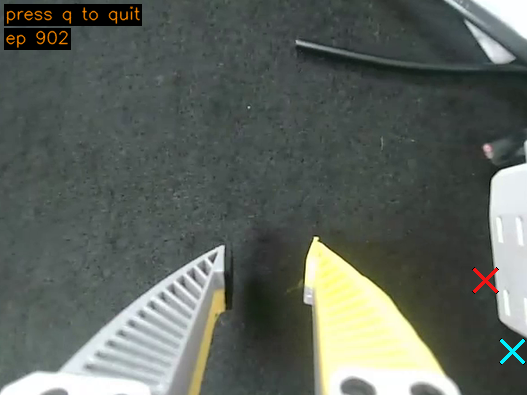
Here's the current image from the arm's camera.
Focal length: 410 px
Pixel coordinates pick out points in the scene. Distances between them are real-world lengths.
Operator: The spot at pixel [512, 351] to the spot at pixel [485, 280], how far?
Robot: 2.3 centimetres.
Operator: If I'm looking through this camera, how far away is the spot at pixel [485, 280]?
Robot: 13.2 centimetres.
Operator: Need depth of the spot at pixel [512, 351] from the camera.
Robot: 13.0 centimetres.
